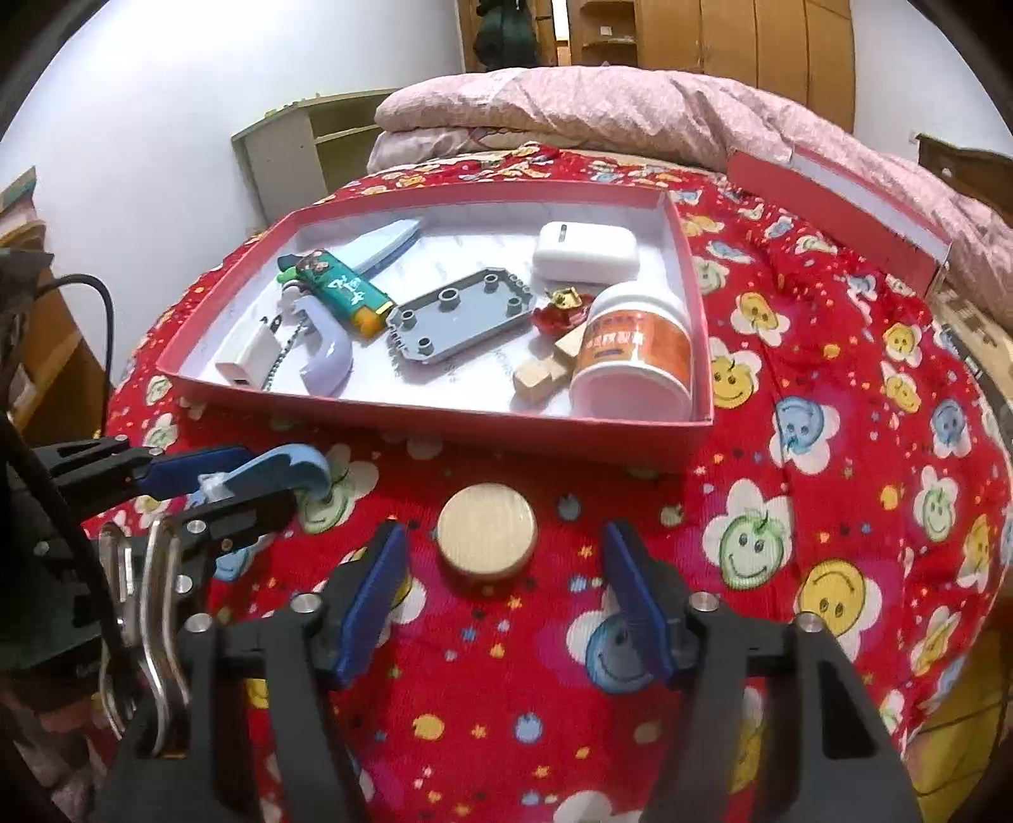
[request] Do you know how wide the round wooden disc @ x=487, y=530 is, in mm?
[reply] 31 millimetres.
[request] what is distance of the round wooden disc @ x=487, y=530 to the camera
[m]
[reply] 0.116 metres.
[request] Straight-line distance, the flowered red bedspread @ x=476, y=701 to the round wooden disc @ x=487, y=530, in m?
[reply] 0.055 metres.
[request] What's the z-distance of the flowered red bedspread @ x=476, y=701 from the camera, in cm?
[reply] 9.5 centimetres.
